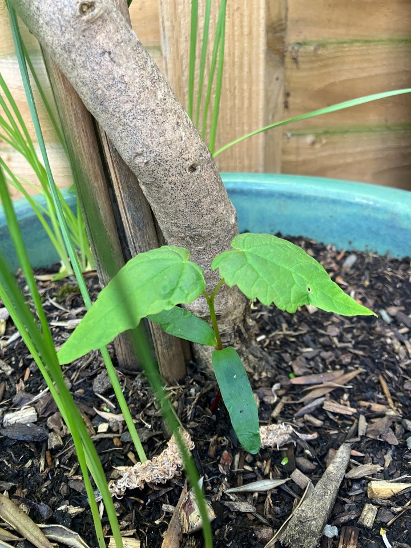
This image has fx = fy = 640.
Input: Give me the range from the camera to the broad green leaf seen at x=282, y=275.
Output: 8.7 in
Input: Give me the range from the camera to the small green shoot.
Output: 8.3 in
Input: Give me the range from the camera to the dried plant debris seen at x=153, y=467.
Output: 11.1 in
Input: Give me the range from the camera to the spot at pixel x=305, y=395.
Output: 13.2 in
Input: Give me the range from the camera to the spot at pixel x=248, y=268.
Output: 8.7 in
